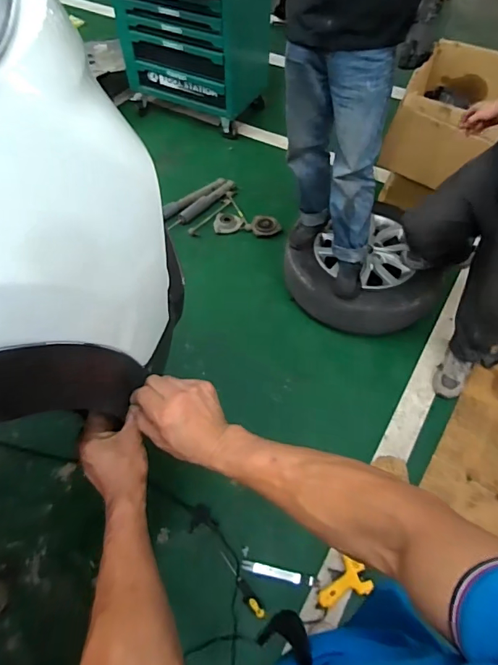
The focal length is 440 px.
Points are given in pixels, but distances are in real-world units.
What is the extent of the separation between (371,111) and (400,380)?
950mm

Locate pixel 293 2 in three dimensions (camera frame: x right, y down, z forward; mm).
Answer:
(124, -925, 1193)

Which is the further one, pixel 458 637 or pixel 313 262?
pixel 313 262

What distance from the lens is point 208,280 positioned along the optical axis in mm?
1886

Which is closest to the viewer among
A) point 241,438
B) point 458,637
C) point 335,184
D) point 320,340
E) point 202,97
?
point 458,637

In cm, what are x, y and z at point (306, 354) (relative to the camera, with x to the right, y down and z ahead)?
(22.5, 8.2, 174.4)

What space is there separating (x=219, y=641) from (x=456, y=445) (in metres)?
0.968

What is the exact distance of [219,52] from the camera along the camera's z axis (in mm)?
2286

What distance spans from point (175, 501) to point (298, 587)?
45.9cm

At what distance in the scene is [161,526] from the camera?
1.474 meters

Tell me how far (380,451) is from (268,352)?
53.9 centimetres

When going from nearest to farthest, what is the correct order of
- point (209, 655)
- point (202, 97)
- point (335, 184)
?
point (209, 655)
point (335, 184)
point (202, 97)

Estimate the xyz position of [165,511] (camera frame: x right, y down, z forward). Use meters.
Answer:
(-0.274, 0.586, 1.495)

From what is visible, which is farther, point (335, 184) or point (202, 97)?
point (202, 97)

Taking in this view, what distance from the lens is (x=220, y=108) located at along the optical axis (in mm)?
2517

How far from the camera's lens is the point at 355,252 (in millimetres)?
1672

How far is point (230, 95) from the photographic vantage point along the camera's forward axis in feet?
8.071

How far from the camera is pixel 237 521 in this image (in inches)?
57.79

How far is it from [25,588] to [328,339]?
1313 millimetres

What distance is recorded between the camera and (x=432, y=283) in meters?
1.777

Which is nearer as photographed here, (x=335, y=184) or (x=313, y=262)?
(x=335, y=184)

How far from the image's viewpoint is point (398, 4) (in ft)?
3.701

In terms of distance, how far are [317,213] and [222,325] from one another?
23.35 inches
